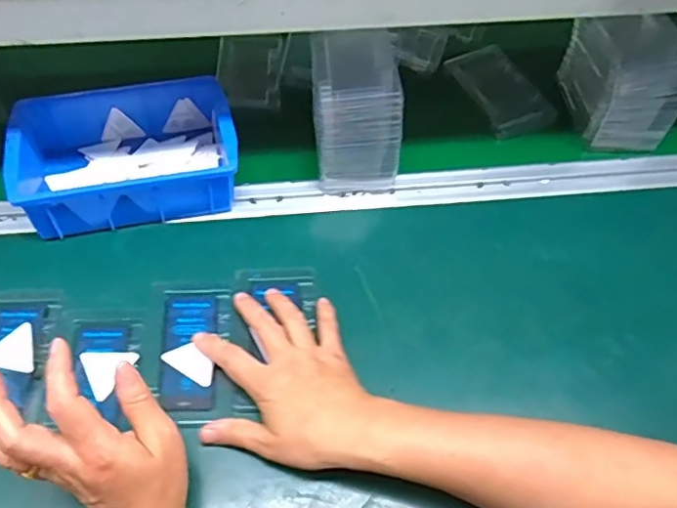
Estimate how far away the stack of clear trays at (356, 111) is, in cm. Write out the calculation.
Opposite edges: (355, 30), (361, 191)
Actual span ≈ 15.7 cm
Apparent span = √((361 − 355)² + (191 − 30)²) = 161 px
Focal length ≈ 580 px
Distance from the camera = focal length × actual span / apparent span = 580 × 15.7 / 161 = 56.6 cm
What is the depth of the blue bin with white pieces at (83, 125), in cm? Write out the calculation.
Opposite edges: (2, 174), (237, 143)
Actual span ≈ 23.0 cm
Apparent span = √((237 − 2)² + (174 − 143)²) = 237 px
Distance from the camera = focal length × actual span / apparent span = 580 × 23.0 / 237 = 56.3 cm
